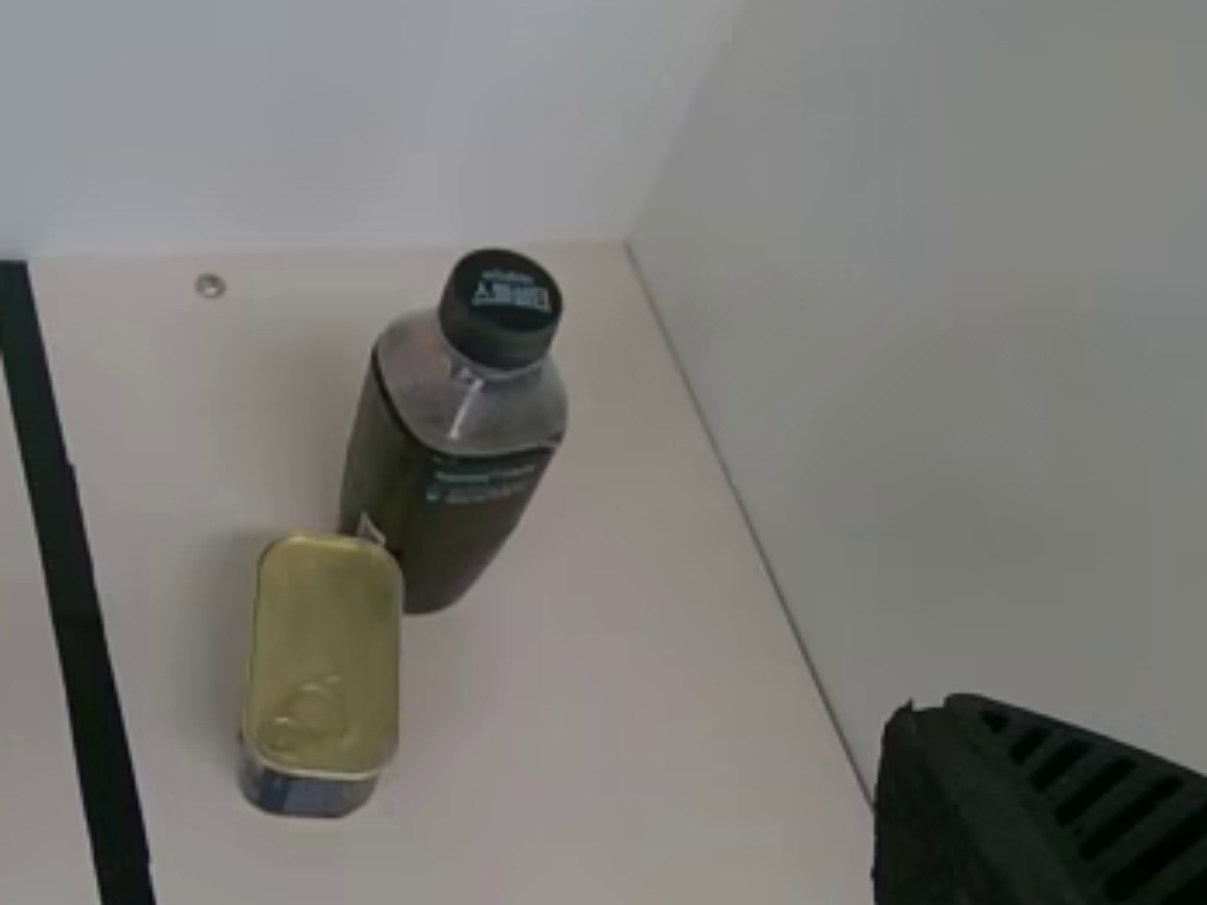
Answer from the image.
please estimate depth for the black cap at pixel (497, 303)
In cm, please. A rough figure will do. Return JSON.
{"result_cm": 45}
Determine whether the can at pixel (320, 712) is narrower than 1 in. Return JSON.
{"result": false}
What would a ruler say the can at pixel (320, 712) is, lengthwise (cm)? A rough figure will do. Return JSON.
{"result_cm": 11}
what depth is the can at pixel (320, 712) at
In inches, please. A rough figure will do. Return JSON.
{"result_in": 19}
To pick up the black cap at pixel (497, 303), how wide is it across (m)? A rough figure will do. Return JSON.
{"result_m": 0.04}
